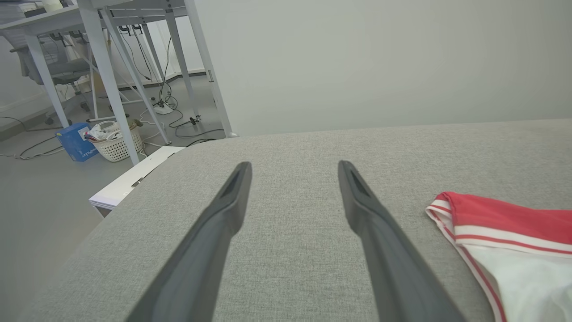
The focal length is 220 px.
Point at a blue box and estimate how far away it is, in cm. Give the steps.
Position in the image: (80, 149)
Edges: (70, 125), (85, 159)
Span in pixels = √((85 - 70)² + (159 - 125)²) = 37 px
Actual span ≈ 22.2 cm
Distance = focal length × actual span / span in pixels = 220 × 22.2 / 37 = 132.0 cm
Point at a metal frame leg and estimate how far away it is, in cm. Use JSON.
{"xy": [170, 16], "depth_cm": 125.0}
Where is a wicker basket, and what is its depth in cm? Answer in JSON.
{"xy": [112, 149], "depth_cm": 121.4}
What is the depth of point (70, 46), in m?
1.980
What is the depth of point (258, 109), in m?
0.692
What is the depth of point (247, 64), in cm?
61.6
